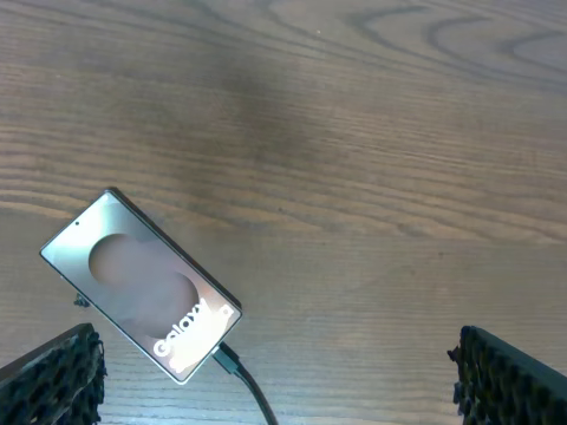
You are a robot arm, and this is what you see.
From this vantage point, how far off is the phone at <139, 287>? 0.33 m
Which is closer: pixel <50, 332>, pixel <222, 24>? pixel <50, 332>
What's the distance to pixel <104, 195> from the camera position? 0.34 m
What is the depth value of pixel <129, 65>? 0.38 m
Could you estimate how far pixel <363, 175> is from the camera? 0.40 m
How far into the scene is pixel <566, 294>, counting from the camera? 0.42 m
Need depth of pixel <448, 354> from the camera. 0.38 m
